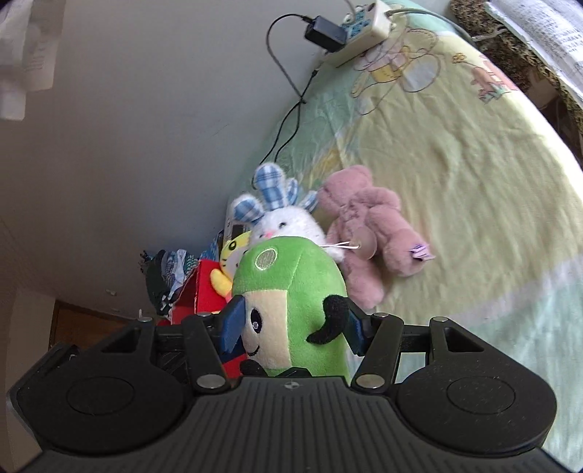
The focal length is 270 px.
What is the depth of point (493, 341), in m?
0.15
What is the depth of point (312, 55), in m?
0.51
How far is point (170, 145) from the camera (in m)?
0.70
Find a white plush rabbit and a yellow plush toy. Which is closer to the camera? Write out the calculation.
White plush rabbit: at (280, 217), depth ≈ 26.9 cm
Yellow plush toy: at (233, 248), depth ≈ 41.4 cm
Comparison: 26.9 < 41.4
Answer: white plush rabbit
